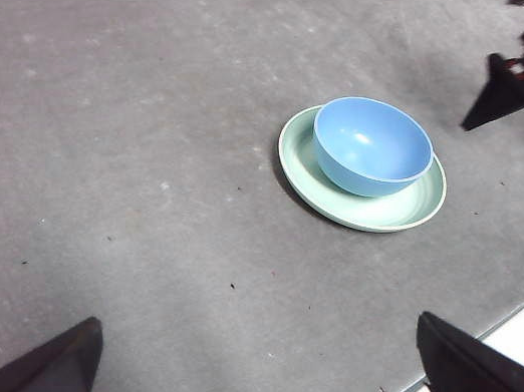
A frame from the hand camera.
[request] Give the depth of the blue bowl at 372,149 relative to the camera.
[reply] about 54.9 cm
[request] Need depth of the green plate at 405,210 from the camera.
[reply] about 51.5 cm
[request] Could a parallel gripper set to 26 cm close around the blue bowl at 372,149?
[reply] yes
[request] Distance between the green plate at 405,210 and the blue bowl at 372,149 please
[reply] about 8.5 cm
